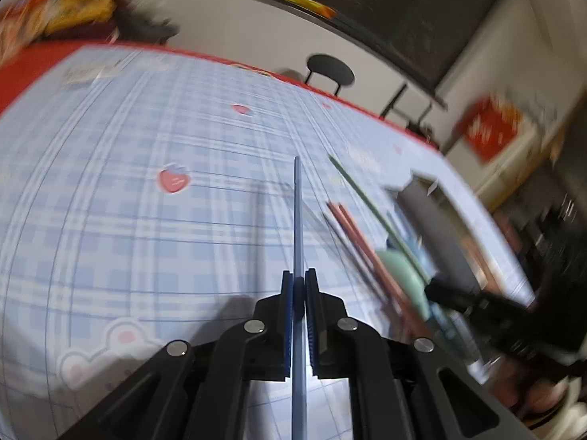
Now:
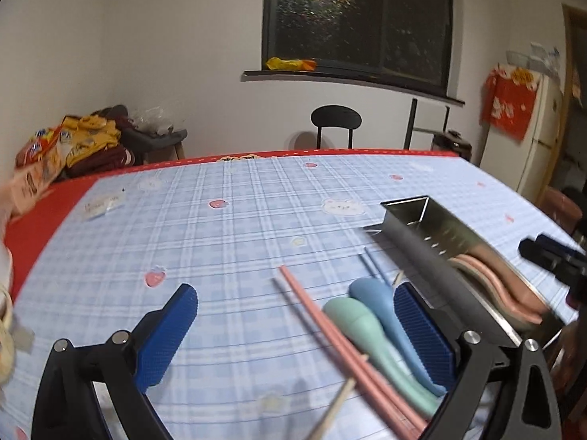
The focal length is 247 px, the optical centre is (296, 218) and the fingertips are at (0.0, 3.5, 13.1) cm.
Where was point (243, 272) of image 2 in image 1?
[291, 198]
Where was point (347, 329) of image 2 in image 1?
[406, 284]
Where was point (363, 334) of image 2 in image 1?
[416, 293]
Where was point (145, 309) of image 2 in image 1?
[164, 226]
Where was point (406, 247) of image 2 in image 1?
[424, 218]
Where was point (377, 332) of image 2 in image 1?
[423, 291]
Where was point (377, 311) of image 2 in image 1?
[421, 272]
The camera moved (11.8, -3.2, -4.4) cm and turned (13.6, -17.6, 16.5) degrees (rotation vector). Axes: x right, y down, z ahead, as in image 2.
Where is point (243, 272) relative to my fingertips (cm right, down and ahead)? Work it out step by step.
In image 1: (291, 198)
Lens distortion: small
Without the rotation = (291, 198) rotated by (-13.6, 17.6, -16.5) degrees = (371, 248)
Disparity in x = 371 − 243 = 128 px
Pixels from centre = 371 − 296 = 75 px
Depth = (focal length × move right − pixels from centre × move ahead) ÷ disparity = (247 × 11.8 − 75 × (-4.4)) ÷ 128 = (2914.6 − (-330)) ÷ 128 = 3244.6 ÷ 128 = 25.3 cm
Right of the camera ≈ -5.6 cm
Down from the camera ≈ 5.8 cm
From the fingertips = (right, down, depth) − fingertips = (-5.6, 5.8, 25.3) − (0.0, 3.5, 13.1) = (-5.6, 2.3, 12.2) cm
Is that point where the fingertips would close? no
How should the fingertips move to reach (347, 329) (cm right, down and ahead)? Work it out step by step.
In image 1: (406, 284)
Lens distortion: large, but it has little effect on this depth
Without the rotation = (406, 284) rotated by (-13.6, 17.6, -16.5) degrees = (564, 317)
Disparity in x = 564 − 347 = 217 px
Pixels from centre = 564 − 296 = 268 px
Depth = (focal length × move right − pixels from centre × move ahead) ÷ disparity = (247 × 11.8 − 268 × (-4.4)) ÷ 217 = (2914.6 − (-1179.2)) ÷ 217 = 4093.8 ÷ 217 = 18.9 cm
Right of the camera ≈ 4.3 cm
Down from the camera ≈ 9.3 cm
From the fingertips = (right, down, depth) − fingertips = (4.3, 9.3, 18.9) − (0.0, 3.5, 13.1) = (4.3, 5.8, 5.8) cm
Is that point where the fingertips would close? no
